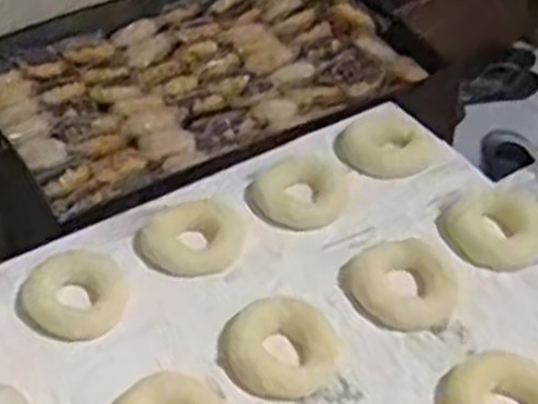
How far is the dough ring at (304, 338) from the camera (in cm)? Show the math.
Edge pixels: (219, 347), (340, 347)
True size: about 8.2 cm
Size in pixels = 340 - 219 = 121 px
Focal length: about 870 px
Depth = focal length * true size / size in pixels = 870 * 8.2 / 121 = 59.0 cm
